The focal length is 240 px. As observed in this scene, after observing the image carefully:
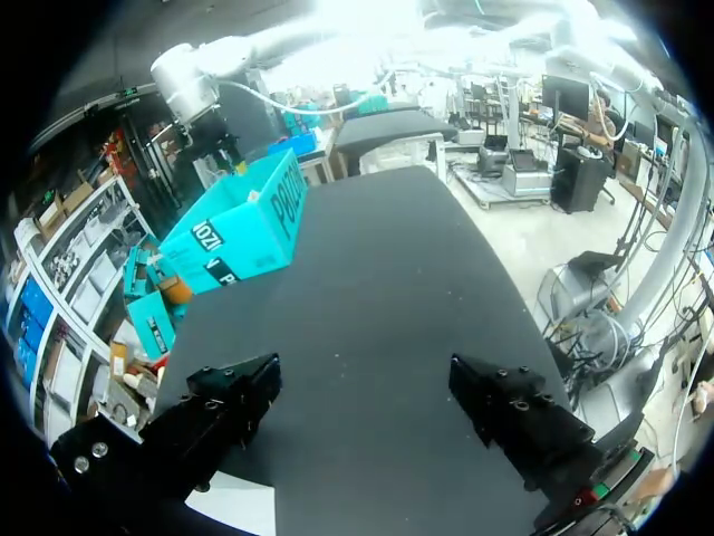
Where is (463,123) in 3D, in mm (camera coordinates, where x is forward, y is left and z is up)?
(2656, -1423, 2186)

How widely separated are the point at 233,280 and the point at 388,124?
148.5cm

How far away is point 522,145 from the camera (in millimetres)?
1633

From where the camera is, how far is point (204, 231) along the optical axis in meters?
0.369

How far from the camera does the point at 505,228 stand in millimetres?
1479

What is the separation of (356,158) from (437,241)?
3.308ft

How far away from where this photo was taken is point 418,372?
0.265 metres

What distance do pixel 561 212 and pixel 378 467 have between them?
89.69 inches

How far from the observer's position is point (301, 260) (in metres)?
0.468

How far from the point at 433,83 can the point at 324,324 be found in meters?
4.911

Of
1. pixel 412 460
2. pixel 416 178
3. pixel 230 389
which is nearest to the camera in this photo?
pixel 230 389

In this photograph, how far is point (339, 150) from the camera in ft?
3.872

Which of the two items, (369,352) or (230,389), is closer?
(230,389)

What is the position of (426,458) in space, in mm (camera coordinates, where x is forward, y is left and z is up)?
(190, -66, -195)

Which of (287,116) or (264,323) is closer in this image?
(264,323)

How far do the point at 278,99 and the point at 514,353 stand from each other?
218.0cm

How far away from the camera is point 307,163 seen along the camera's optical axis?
125.9cm

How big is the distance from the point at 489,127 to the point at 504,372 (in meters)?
3.777

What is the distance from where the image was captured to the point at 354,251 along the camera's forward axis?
1.477 ft

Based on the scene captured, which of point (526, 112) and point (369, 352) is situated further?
point (526, 112)

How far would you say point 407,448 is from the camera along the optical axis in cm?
20.3

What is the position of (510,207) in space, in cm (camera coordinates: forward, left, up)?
(164.4, -122.1, 57.3)

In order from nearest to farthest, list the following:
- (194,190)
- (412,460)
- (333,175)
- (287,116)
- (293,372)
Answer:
1. (412,460)
2. (293,372)
3. (333,175)
4. (287,116)
5. (194,190)
